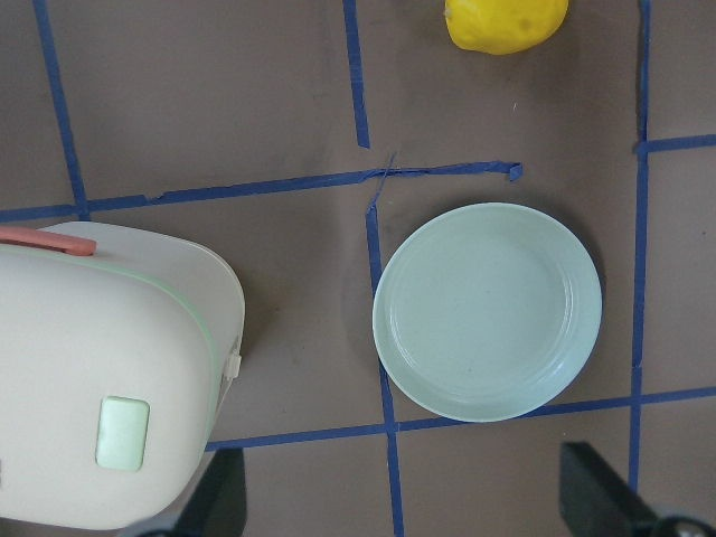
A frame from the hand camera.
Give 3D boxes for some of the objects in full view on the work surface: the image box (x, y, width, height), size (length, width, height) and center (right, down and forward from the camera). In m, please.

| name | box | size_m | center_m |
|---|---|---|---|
| light green plate | [373, 204, 229, 218] | [0.197, 0.196, 0.019] | [0.115, 0.041, 0.464] |

